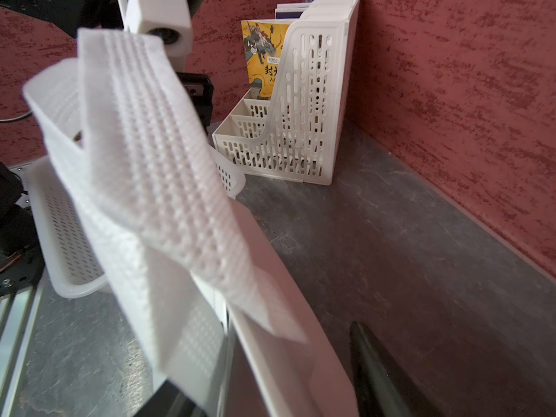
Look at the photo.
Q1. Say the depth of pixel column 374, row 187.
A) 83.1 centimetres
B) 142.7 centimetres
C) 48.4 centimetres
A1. C

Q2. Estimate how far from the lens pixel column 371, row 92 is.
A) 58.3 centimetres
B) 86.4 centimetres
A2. A

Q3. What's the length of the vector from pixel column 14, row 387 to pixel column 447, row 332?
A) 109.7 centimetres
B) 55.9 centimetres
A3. B

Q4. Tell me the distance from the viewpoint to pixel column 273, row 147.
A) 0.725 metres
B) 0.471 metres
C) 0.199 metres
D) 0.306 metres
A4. B

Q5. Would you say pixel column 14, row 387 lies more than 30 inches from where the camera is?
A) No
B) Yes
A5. A

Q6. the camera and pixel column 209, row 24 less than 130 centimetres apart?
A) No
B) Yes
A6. B

